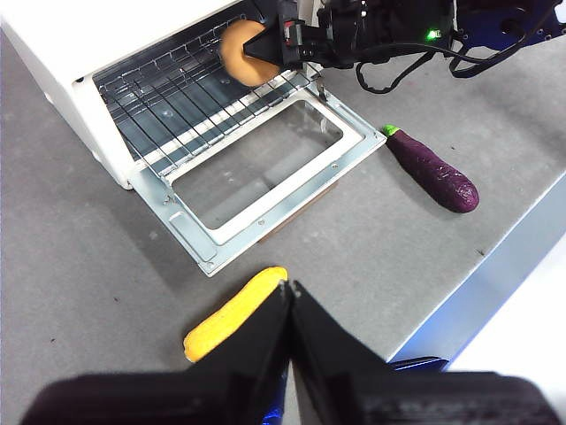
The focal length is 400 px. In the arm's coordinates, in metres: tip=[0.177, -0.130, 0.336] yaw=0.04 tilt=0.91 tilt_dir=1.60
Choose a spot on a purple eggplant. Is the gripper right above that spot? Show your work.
Purple eggplant: pixel (443, 181)
Going straight down, the gripper lands at: (287, 417)
Offset right in the picture ≈ 0.197 m
Offset up in the picture ≈ 0.262 m
Picture right, in the arm's axes = (cos(yaw), sin(yaw)) = (cos(0.04), sin(0.04)) = (0.999, 0.040)
Picture up, in the arm's axes = (-sin(yaw), cos(yaw)) = (-0.040, 0.999)
Move = offset right × picture right + offset up × picture up = 0.197 × (0.999, 0.040) + 0.262 × (-0.040, 0.999) = (0.186, 0.270) m
New position = tip + move = (0.177, -0.130) + (0.186, 0.270) = (0.363, 0.140) m
Length of the move = √(0.186² + 0.270²) = 0.328 m
Lined up (within 0.02 m)? 0.328 ≥ 0.02, so no
